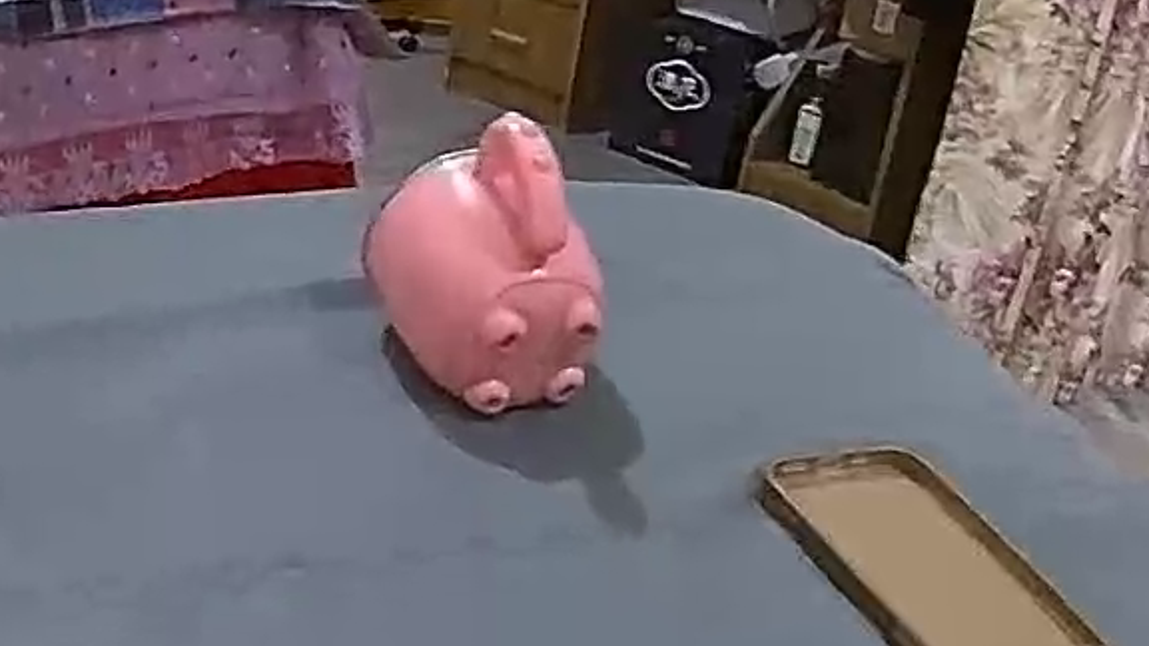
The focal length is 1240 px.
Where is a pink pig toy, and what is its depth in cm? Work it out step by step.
Pixel: (485, 272)
Edges: (435, 160), (550, 401)
Size in the image = √((550 − 435)² + (401 − 160)²) = 267 px
Real size ≈ 9.4 cm
Depth = focal length × real size / size in the image = 1240 × 9.4 / 267 = 43.7 cm
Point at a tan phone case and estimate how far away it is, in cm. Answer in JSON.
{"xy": [984, 631], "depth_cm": 35.7}
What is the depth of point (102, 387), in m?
0.411
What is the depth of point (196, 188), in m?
1.364
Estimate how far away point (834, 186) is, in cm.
216.3
